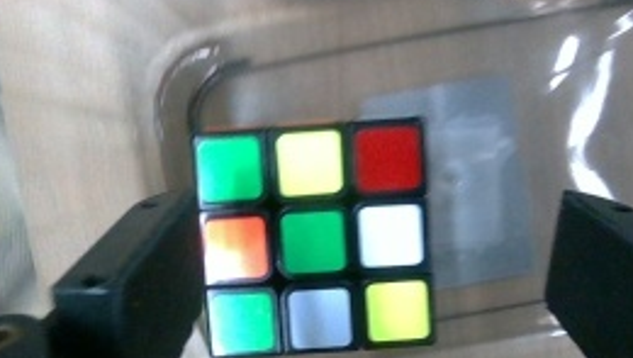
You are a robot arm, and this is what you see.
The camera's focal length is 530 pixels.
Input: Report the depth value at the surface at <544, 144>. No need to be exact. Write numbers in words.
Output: one hundred eighty-four millimetres
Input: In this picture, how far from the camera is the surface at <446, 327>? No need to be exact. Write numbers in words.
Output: one hundred ninety millimetres
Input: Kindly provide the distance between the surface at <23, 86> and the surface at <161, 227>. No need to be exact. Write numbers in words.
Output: one hundred twenty-seven millimetres
